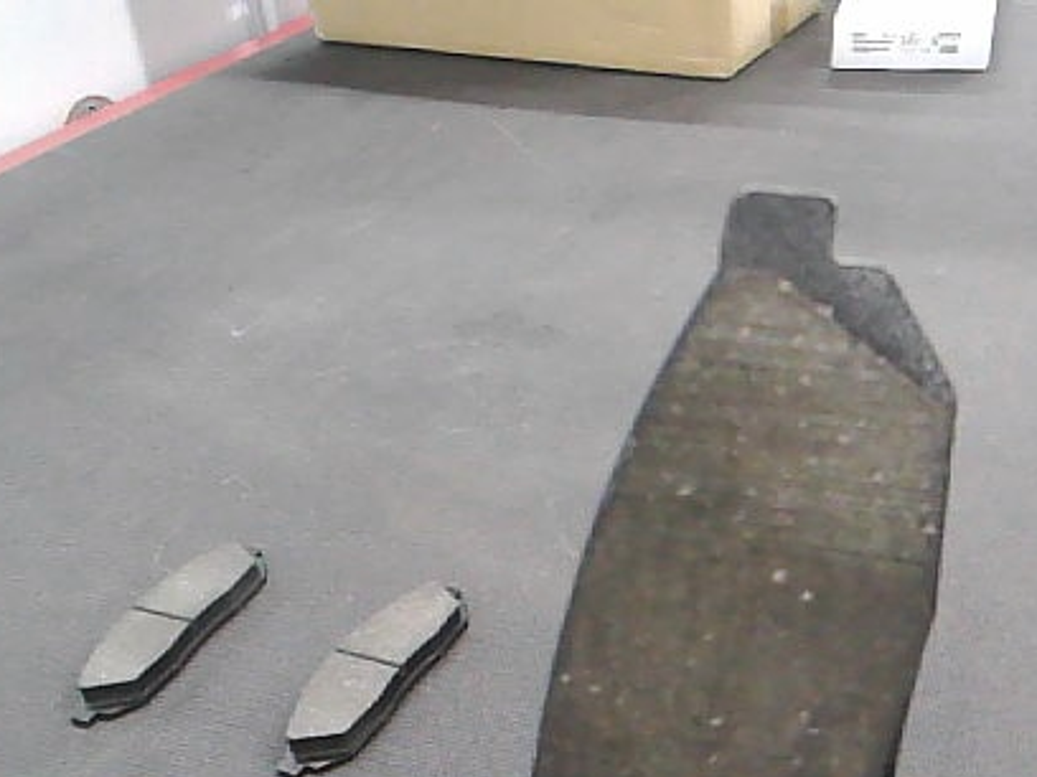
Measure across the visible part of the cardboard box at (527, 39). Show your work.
Actual span ≈ 46.0 cm
Edge pixels: (326, 39), (779, 39)
Apparent span = 779 − 326 = 453 px
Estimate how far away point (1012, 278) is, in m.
0.793
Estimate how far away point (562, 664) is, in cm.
12.2
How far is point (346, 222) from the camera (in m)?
0.917
